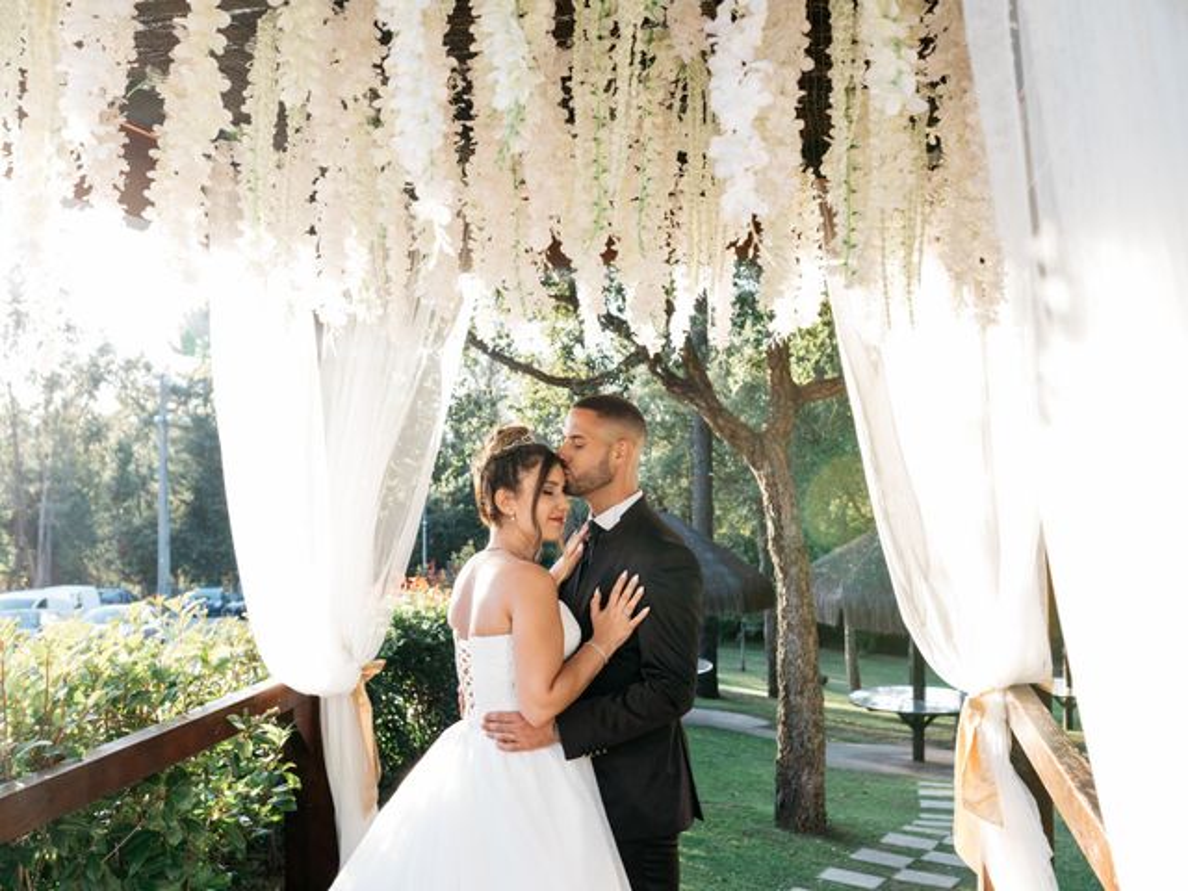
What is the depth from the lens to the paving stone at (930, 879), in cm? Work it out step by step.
Edges: (894, 873), (957, 884)
Physical size across the view ≈ 30.7 cm
Size in the image = √((957 − 894)² + (884 − 873)²) = 64 px
Focal length ≈ 1050 px
Depth = focal length × physical size / size in the image = 1050 × 30.7 / 64 = 503.7 cm
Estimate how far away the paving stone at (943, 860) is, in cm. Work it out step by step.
Edges: (921, 858), (965, 865)
Physical size across the view ≈ 23.3 cm
Size in the image = √((965 − 921)² + (865 − 858)²) = 45 px
Depth = focal length × physical size / size in the image = 1050 × 23.3 / 45 = 543.7 cm
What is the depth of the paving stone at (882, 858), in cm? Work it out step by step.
Edges: (854, 852), (911, 863)
Physical size across the view ≈ 30.6 cm
Size in the image = √((911 − 854)² + (863 − 852)²) = 58 px
Depth = focal length × physical size / size in the image = 1050 × 30.6 / 58 = 554.0 cm
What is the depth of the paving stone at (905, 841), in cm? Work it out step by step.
Edges: (883, 836), (935, 845)
Physical size across the view ≈ 29.8 cm
Size in the image = √((935 − 883)² + (845 − 836)²) = 53 px
Depth = focal length × physical size / size in the image = 1050 × 29.8 / 53 = 590.4 cm
